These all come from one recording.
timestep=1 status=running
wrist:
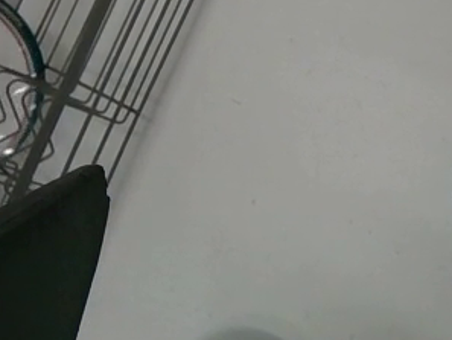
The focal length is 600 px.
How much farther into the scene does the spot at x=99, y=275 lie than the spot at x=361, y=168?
About 14.0 centimetres.
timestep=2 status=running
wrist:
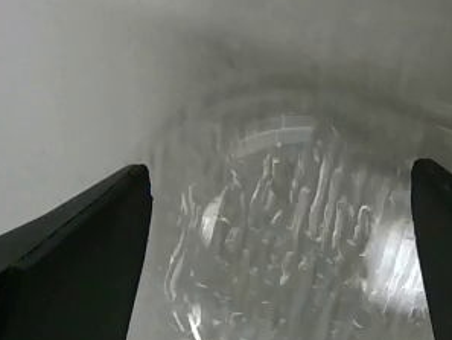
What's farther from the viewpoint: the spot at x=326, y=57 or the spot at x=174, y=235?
The spot at x=174, y=235.
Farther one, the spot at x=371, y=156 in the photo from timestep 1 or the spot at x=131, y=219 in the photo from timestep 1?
The spot at x=131, y=219 in the photo from timestep 1.
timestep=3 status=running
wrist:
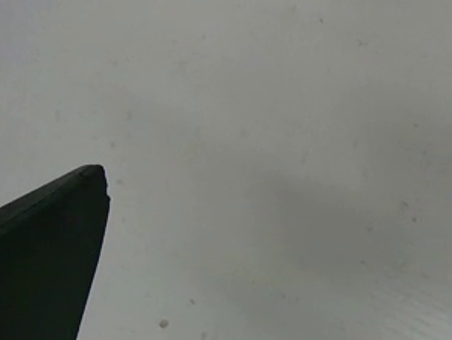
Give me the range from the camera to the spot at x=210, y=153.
About 30.9 centimetres.
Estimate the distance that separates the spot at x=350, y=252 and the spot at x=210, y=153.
About 8.6 centimetres.
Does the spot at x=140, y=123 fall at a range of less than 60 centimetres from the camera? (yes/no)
Yes.
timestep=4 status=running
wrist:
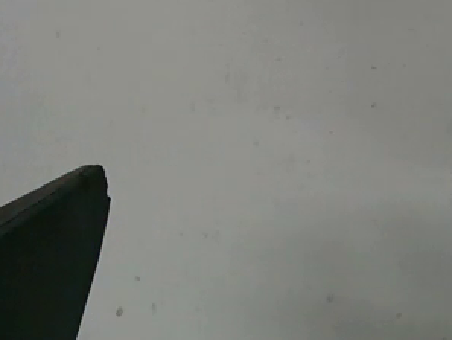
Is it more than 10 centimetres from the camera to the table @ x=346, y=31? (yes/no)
Yes.
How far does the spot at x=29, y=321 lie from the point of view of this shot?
About 11.5 centimetres.
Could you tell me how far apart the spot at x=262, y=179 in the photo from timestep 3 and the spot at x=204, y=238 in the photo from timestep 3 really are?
About 4.6 centimetres.
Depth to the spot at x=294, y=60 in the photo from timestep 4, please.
About 29.1 centimetres.
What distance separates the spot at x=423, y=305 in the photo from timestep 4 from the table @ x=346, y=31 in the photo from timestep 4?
About 12.8 centimetres.
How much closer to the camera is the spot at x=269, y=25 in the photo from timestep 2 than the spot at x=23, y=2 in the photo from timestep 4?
25.0 centimetres.
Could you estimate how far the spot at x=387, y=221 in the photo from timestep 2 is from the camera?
About 16.3 centimetres.
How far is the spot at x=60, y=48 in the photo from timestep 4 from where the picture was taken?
About 38.4 centimetres.
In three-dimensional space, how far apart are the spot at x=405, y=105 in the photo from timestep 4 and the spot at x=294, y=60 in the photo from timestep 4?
About 6.1 centimetres.
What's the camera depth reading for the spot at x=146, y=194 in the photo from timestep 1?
About 51.3 centimetres.
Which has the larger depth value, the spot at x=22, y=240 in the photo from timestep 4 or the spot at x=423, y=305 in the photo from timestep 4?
The spot at x=423, y=305 in the photo from timestep 4.
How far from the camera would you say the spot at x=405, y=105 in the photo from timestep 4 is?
About 26.0 centimetres.
